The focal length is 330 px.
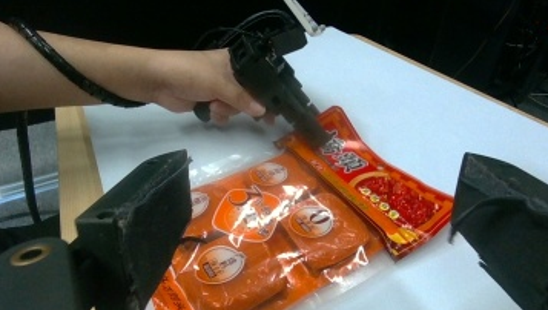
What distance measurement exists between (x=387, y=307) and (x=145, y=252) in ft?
0.704

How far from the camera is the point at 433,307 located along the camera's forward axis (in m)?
0.233

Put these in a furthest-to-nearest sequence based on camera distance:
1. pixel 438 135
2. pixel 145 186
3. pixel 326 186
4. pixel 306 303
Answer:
pixel 438 135 > pixel 326 186 > pixel 306 303 > pixel 145 186

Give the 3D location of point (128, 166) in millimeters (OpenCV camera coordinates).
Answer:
(-156, 12, 363)

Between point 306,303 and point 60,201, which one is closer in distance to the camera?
point 306,303

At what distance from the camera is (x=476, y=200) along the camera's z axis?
8.4 cm

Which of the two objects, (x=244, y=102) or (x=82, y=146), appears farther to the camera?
(x=82, y=146)

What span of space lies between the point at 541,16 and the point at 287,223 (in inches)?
78.34

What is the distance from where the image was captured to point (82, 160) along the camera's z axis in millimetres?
384

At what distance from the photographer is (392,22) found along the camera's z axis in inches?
60.46

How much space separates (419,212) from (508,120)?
9.64 inches

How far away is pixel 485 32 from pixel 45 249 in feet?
5.461

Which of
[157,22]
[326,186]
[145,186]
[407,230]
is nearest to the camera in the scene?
[145,186]

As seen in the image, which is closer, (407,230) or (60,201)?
(407,230)

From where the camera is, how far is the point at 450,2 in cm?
133.8

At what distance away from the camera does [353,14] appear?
1.583 m

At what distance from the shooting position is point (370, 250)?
0.268 metres

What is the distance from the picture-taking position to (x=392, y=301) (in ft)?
0.782

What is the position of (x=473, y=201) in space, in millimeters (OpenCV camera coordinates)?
(53, 12, 85)

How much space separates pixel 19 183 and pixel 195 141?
126.9 centimetres

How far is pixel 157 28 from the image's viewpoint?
3.798 ft

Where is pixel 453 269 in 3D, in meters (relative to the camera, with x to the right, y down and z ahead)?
(0.142, 0.090, 0.256)

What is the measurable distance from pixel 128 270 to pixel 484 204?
0.083 m
